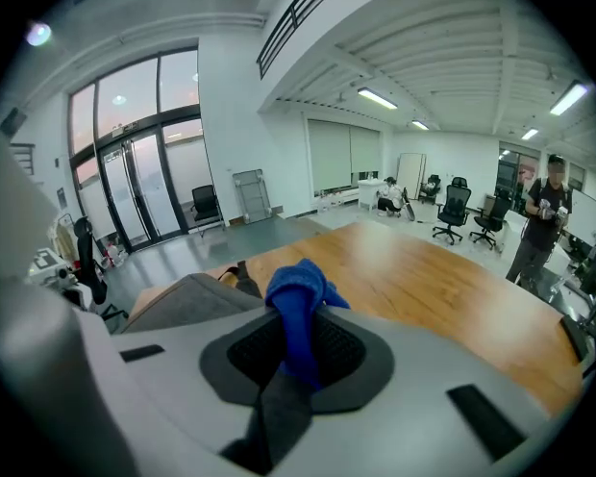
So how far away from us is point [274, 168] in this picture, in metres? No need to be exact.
3.20 metres.
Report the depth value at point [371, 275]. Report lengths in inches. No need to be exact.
15 inches.
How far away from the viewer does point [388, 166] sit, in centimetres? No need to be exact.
500 centimetres.
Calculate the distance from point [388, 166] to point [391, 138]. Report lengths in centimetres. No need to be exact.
126 centimetres.
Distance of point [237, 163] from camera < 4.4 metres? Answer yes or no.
Yes.
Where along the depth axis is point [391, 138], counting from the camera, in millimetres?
4606 millimetres.
